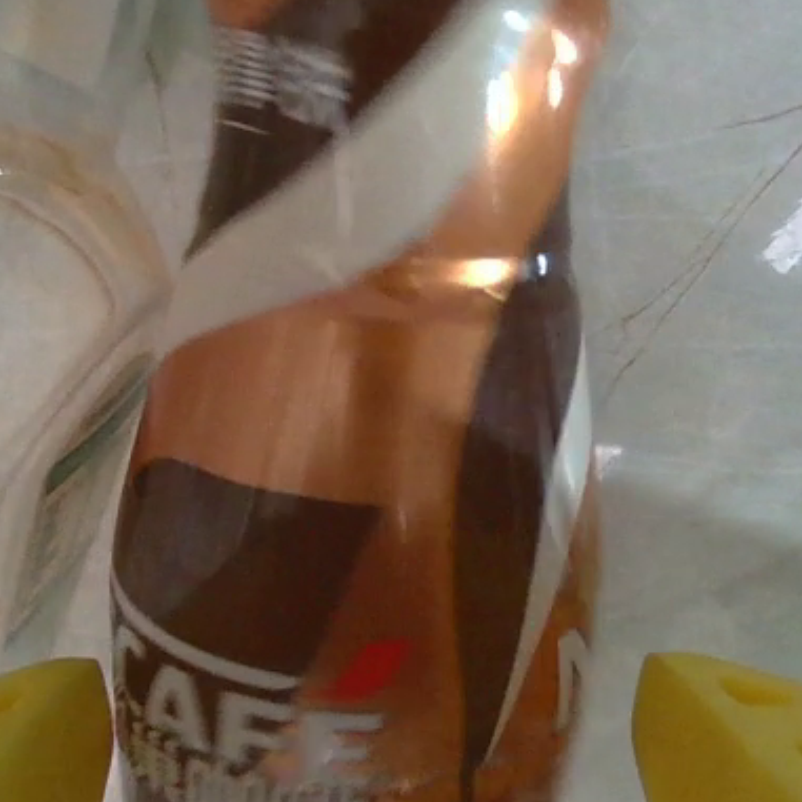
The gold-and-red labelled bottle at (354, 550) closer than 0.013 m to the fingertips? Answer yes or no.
no
